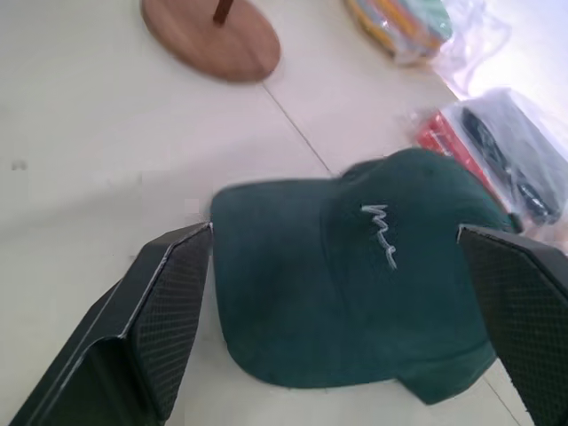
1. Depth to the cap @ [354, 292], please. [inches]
8.9
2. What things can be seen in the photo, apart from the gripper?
a dark green cap, a round brown base with a post, and items in clear plastic packaging
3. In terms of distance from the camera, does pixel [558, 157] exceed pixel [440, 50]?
No
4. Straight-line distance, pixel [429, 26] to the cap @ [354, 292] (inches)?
17.1
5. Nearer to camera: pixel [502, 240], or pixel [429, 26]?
pixel [502, 240]
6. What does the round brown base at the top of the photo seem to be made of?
wood
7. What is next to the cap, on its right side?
a clear plastic bag with red and black contents
